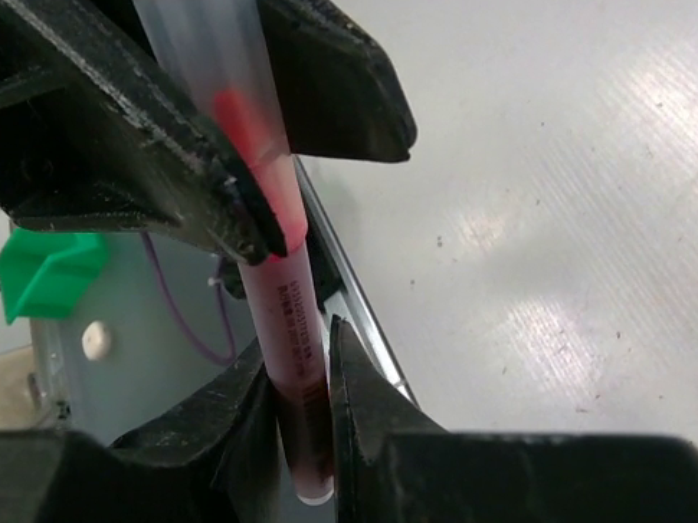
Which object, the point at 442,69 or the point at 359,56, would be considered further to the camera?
the point at 442,69

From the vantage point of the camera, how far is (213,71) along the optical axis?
0.062 m

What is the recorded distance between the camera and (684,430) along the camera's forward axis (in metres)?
0.343

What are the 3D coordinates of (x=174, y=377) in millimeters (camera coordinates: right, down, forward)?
(-202, 134, 647)

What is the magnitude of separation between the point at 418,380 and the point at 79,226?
1.263 ft

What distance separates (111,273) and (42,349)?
0.213 meters

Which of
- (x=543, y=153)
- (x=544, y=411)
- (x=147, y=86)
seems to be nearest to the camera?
(x=147, y=86)

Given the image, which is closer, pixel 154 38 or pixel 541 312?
pixel 154 38

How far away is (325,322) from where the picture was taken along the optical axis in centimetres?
52.1

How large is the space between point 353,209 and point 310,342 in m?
0.428

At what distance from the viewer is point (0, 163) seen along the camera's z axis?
104mm

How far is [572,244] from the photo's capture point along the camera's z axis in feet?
1.309

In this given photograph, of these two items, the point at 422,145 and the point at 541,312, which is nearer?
the point at 541,312

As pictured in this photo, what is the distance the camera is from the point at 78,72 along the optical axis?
0.059m

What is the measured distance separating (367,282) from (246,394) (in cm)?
41.4

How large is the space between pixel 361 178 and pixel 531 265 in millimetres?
182

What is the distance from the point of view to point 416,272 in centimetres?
47.4

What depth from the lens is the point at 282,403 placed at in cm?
11.1

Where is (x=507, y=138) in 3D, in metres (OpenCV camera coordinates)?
(0.122, -0.095, 0.442)

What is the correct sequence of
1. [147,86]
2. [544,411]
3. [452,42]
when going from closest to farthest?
1. [147,86]
2. [544,411]
3. [452,42]

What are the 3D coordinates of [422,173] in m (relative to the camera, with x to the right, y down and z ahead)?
(0.062, -0.076, 0.485)

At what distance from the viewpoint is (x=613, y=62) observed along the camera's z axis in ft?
1.311

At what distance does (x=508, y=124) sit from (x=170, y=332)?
44.8 cm
